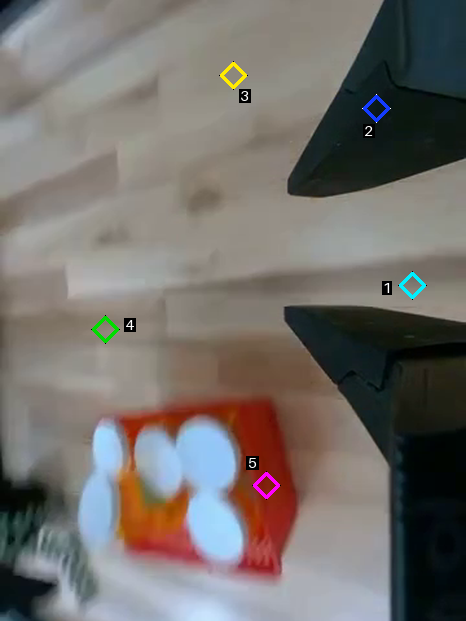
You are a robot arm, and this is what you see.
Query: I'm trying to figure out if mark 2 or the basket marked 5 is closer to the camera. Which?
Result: mark 2
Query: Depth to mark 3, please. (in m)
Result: 0.300 m
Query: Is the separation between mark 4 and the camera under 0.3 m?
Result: no
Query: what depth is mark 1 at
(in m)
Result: 0.248 m
